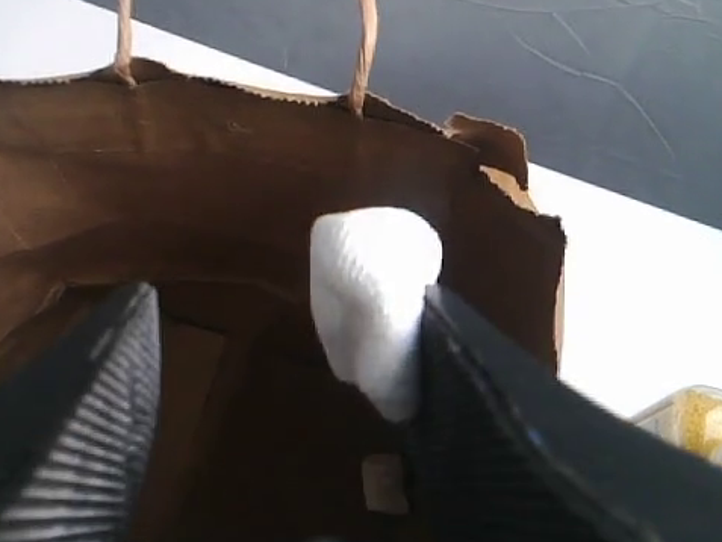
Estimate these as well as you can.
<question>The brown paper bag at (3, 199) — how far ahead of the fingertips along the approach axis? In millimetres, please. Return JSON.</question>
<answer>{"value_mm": 159}</answer>
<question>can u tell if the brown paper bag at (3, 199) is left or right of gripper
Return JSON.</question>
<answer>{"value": "left"}</answer>
